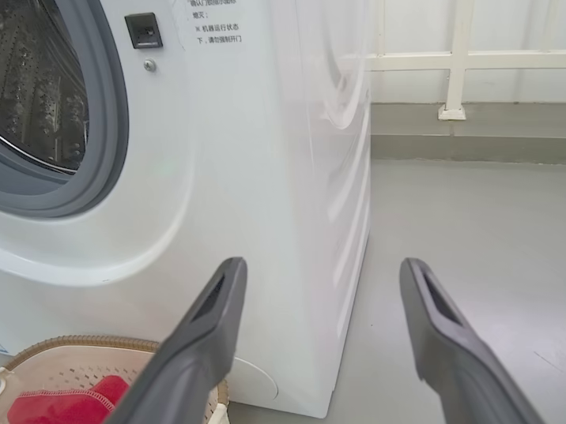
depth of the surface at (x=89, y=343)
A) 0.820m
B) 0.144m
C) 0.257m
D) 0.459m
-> D
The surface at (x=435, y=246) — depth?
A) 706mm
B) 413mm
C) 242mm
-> A
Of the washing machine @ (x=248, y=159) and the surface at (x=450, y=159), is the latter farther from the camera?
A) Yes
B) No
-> A
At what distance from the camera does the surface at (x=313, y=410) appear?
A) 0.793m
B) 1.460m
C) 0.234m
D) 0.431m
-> D
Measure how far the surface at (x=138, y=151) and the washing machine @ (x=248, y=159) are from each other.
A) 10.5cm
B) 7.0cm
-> A
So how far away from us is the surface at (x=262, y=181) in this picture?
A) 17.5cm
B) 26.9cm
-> B
